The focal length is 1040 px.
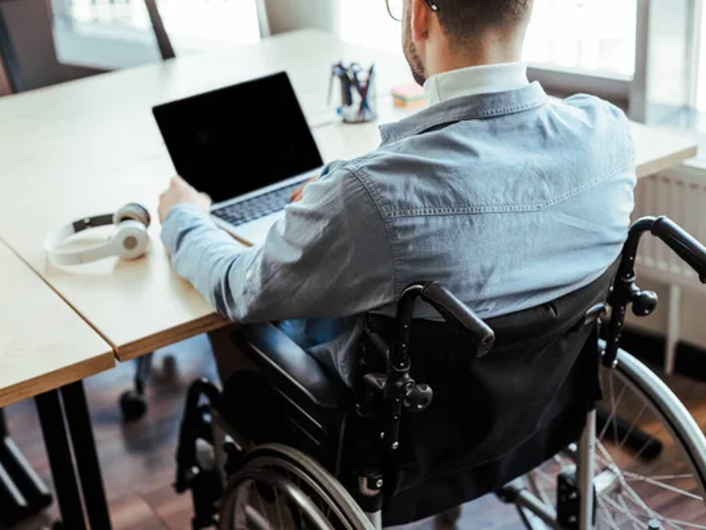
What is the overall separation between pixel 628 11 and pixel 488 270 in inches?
60.8

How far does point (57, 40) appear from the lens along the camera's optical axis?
9.88ft

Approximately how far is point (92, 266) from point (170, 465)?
89 centimetres

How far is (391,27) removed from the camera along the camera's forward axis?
341cm

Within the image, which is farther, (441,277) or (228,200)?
(228,200)

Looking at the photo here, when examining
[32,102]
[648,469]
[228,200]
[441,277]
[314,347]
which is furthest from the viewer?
[32,102]

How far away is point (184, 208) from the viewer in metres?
1.77

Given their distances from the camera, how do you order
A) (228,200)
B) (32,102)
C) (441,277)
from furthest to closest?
(32,102) > (228,200) > (441,277)

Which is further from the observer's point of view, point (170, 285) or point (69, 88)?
point (69, 88)

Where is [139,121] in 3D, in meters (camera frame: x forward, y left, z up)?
(2.59, 0.53, 0.36)

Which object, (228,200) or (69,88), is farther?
(69,88)

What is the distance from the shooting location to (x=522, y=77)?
4.62 ft

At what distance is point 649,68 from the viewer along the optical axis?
2582mm

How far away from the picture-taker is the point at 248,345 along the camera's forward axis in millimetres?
1588

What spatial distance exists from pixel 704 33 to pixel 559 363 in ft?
4.61

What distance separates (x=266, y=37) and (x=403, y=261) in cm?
239

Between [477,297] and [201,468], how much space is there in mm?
838

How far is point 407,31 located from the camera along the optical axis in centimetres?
146

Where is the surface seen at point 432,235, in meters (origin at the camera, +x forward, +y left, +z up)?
(1.28, -0.10, 0.04)

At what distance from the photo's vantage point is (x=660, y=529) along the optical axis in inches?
69.1

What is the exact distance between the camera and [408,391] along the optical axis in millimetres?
1312

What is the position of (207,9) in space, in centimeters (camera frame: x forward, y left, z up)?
(390, 54, 95)

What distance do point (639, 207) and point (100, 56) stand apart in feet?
5.80
